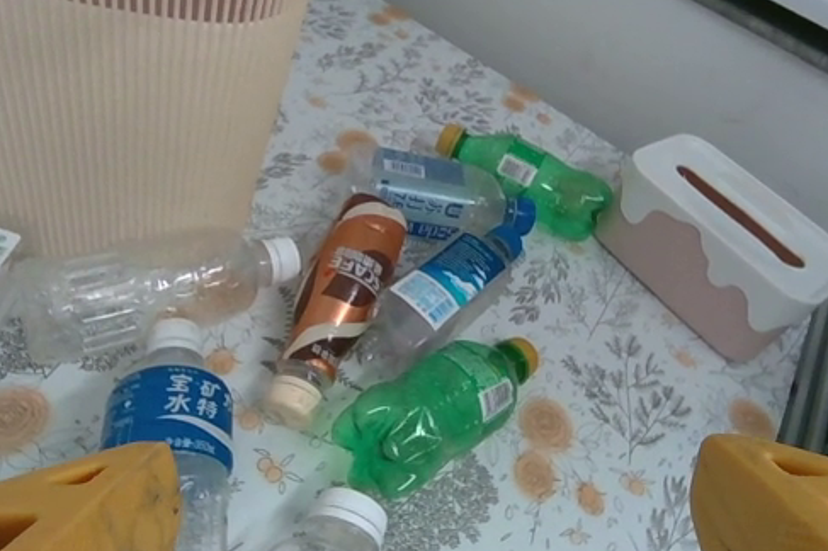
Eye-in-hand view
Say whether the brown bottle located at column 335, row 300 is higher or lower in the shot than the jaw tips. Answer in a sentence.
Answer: In the shot, the brown bottle located at column 335, row 300 appears higher than the jaw tips.
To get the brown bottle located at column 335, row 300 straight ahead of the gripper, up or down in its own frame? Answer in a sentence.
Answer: It's down in the gripper's frame.
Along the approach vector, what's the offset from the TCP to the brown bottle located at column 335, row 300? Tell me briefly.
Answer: Around 11.4 inches to go.
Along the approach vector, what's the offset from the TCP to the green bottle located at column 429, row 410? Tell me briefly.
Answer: Around 8.5 inches to go.
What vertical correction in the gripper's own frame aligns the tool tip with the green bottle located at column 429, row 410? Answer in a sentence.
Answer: Move 6.9 inches down.
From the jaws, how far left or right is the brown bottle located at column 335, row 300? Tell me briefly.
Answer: 2.3 inches to the left.
